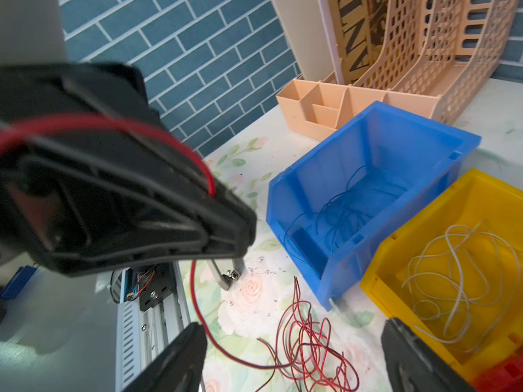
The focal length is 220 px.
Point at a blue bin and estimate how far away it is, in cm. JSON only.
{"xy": [379, 169], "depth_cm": 39.3}
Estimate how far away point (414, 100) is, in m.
0.342
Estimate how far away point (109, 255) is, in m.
0.080
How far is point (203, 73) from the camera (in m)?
0.593
